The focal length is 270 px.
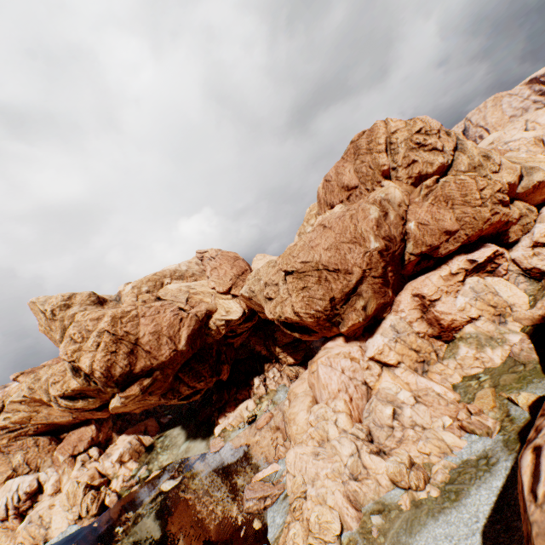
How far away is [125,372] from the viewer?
45875mm

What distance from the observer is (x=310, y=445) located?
27.7 metres

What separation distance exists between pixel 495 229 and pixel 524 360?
1940 centimetres

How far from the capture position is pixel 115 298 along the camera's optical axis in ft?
203

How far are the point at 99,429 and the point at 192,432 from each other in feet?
87.3

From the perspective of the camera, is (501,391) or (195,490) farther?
(195,490)

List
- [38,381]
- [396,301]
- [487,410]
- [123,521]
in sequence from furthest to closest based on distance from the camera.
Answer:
[38,381] → [123,521] → [396,301] → [487,410]

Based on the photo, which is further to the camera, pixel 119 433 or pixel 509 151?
pixel 119 433

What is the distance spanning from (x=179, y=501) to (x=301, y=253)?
43.7 metres

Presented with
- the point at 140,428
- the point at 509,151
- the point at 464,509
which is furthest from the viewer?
the point at 140,428

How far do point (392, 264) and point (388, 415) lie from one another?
18.7m

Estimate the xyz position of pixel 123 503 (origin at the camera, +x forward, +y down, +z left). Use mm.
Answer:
(54000, 45816, 29447)

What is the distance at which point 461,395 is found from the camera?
30344 millimetres

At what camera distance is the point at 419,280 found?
1524 inches

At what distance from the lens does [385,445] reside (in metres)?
27.8

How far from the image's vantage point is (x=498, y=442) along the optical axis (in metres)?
22.1

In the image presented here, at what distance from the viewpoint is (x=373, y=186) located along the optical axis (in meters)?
42.4

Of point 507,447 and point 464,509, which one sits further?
point 507,447

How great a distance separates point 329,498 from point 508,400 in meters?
18.8

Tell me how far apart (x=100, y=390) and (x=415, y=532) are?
215ft

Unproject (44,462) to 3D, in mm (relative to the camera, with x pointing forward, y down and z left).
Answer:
(68375, 47756, 57157)

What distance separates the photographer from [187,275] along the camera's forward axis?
6762 cm

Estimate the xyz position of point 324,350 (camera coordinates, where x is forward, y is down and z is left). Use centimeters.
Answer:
(3756, 1074, -722)
